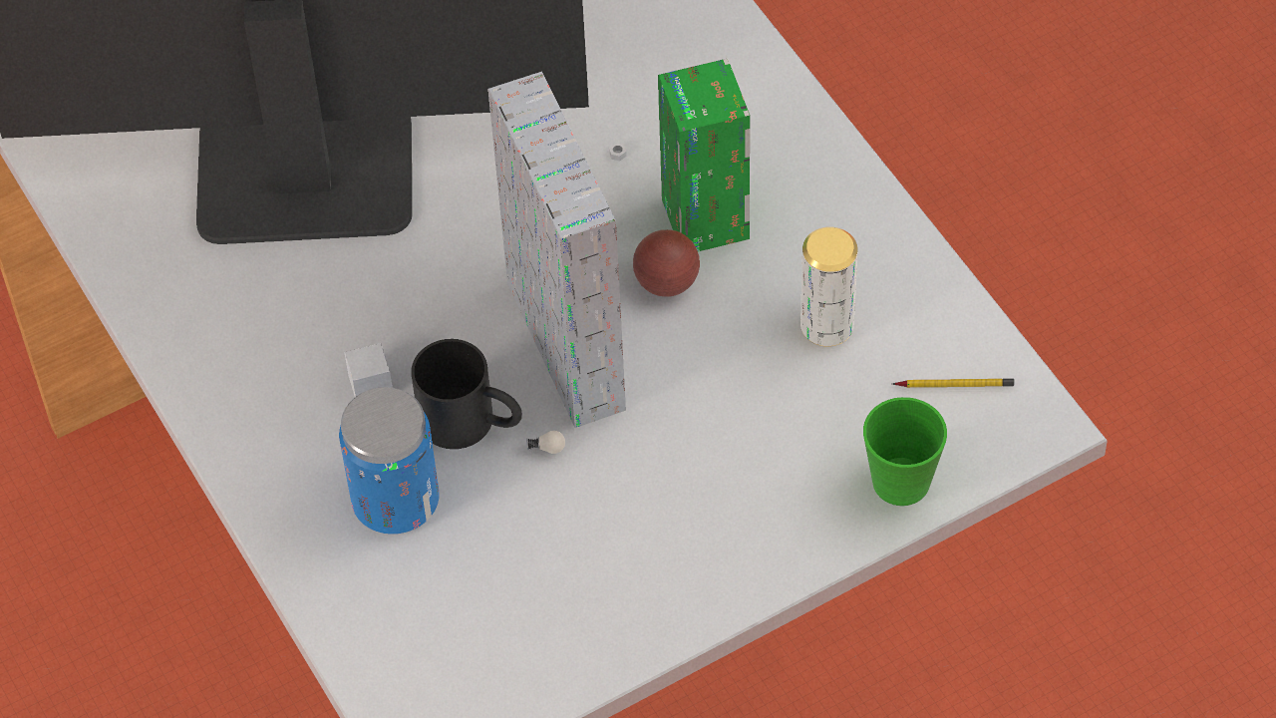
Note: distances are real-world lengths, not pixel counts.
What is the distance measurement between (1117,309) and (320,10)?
4.522 ft

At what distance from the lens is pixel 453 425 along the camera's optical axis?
3.106 m

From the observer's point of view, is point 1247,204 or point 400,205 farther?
point 1247,204

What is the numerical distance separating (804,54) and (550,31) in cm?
124.6

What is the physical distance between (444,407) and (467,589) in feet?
0.576

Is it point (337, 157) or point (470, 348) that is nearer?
point (470, 348)

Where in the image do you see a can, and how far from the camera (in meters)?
(828, 286), 3.110 meters

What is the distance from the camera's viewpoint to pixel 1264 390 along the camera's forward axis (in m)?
4.038

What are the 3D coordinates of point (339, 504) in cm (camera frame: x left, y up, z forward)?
(28.7, -13.9, 310.9)

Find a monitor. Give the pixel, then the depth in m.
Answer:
(281,92), 3.178 m

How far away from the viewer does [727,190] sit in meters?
3.198

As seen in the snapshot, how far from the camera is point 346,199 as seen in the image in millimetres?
3304

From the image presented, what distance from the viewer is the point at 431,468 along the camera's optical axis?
3041 millimetres

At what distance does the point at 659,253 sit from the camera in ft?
10.459

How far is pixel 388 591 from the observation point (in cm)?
305.2

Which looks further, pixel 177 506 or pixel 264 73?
pixel 177 506

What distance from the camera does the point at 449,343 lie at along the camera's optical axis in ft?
10.223

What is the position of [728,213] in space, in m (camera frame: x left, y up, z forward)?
(-0.090, 0.145, 3.229)

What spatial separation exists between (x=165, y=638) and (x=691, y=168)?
1.086 meters
